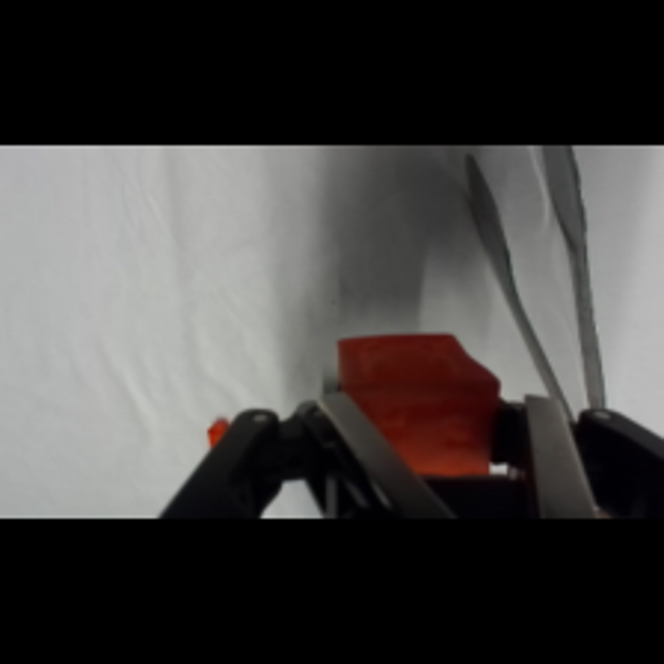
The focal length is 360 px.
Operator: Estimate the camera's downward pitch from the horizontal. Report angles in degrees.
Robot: 76°
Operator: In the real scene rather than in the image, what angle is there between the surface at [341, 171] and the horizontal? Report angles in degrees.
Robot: 0°
